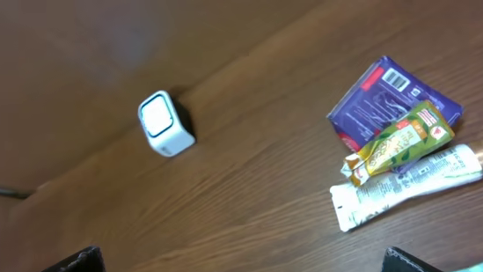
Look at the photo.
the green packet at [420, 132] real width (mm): 48
